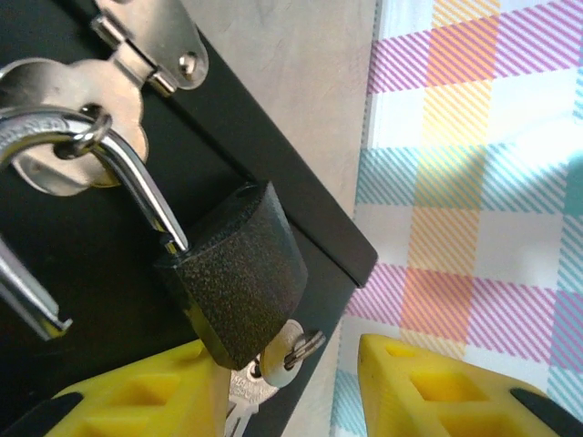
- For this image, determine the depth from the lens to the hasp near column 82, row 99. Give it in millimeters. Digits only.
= 63
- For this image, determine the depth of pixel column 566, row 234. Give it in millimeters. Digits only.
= 412
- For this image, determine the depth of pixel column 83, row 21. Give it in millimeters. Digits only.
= 66
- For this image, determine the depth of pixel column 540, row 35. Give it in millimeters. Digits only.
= 444
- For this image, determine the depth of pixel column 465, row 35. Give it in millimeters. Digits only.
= 493
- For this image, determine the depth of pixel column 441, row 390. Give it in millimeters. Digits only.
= 71
